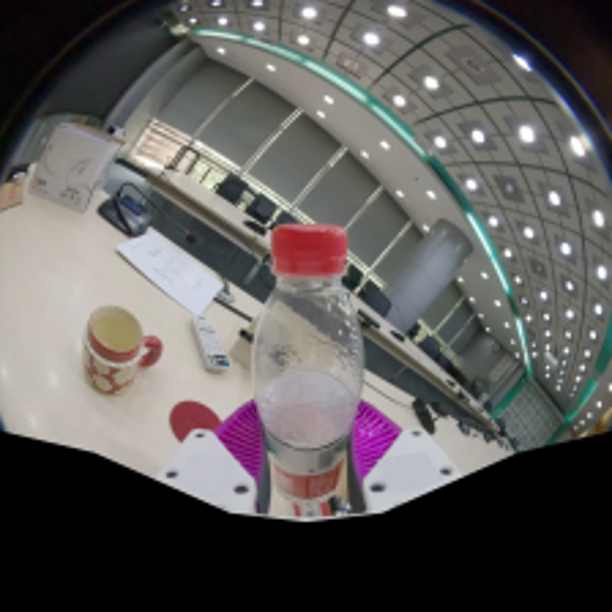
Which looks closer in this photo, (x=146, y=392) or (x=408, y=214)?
(x=146, y=392)

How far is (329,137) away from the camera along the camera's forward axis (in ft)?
13.83

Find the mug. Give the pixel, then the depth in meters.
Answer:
[116, 345], 0.198 meters

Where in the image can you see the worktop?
[69, 274]

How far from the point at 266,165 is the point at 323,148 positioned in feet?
4.22

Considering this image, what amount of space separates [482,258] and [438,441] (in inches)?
182.71

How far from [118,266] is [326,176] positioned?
510.4cm

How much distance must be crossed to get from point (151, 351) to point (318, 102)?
183.59 inches

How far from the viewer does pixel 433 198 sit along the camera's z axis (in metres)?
3.70

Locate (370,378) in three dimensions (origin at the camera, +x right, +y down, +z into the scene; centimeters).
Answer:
(27.1, 31.9, 97.7)

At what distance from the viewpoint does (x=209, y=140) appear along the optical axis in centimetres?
365.8

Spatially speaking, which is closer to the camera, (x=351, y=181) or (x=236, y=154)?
(x=236, y=154)

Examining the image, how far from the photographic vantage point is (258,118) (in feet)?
12.04

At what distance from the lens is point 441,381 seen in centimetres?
254.1

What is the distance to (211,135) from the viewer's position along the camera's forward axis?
361.1cm

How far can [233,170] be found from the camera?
4.13 meters

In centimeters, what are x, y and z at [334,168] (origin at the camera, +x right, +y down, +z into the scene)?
(59.4, -299.1, 459.7)

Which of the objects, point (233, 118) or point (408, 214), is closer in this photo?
point (233, 118)

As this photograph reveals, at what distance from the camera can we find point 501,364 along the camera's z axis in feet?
18.88
